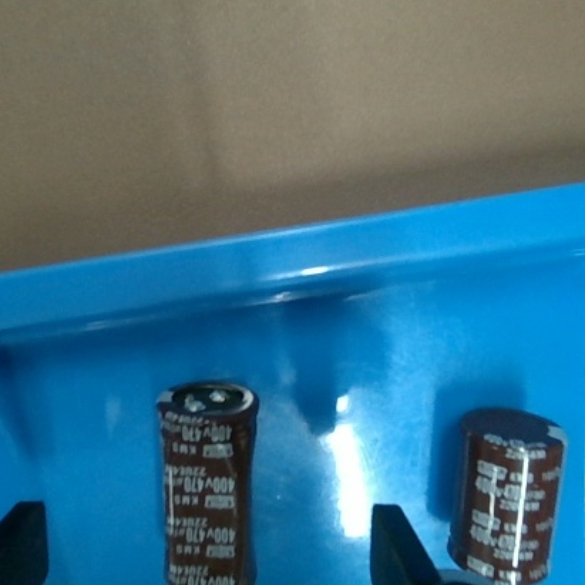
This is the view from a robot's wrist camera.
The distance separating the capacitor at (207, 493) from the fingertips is 2 centimeters.
